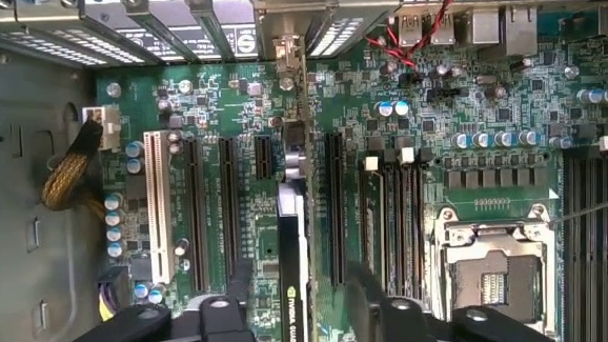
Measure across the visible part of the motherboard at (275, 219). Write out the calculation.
True size ≈ 27.1 cm
Endpoints: (109, 240), (566, 183)
Size in pixels = √((566 - 109)² + (240 - 183)²) = 461 px
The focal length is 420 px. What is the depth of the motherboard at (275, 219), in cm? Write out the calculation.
Distance = focal length × true size / size in pixels = 420 × 27.1 / 461 = 24.7 cm
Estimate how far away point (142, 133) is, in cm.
23.9
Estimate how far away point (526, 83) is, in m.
0.242
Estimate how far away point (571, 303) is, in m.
0.251
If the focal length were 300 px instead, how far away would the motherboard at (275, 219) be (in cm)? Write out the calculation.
Distance = focal length × true size / size in pixels = 300 × 27.1 / 461 = 17.6 cm
